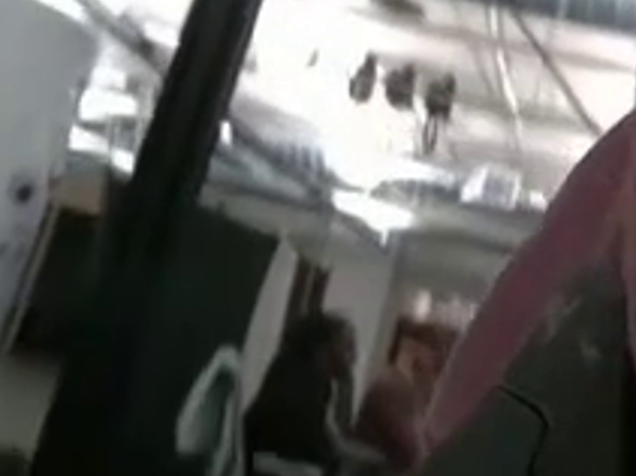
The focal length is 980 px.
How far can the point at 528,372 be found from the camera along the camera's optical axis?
0.253ft

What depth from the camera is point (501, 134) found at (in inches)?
187.11

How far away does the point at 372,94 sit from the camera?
4.860 metres

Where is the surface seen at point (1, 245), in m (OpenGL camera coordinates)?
(-1.187, -0.013, -4.185)

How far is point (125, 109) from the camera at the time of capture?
4680mm

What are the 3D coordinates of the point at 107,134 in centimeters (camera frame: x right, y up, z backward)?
(-93.9, 49.3, -481.9)

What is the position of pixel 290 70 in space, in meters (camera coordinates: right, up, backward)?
(-0.118, 0.824, -4.897)

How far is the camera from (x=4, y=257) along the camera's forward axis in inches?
165.40

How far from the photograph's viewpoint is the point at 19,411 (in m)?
5.144

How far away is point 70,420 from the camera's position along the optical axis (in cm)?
63.4

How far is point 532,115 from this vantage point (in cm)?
473.9

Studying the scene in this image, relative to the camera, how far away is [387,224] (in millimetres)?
4800
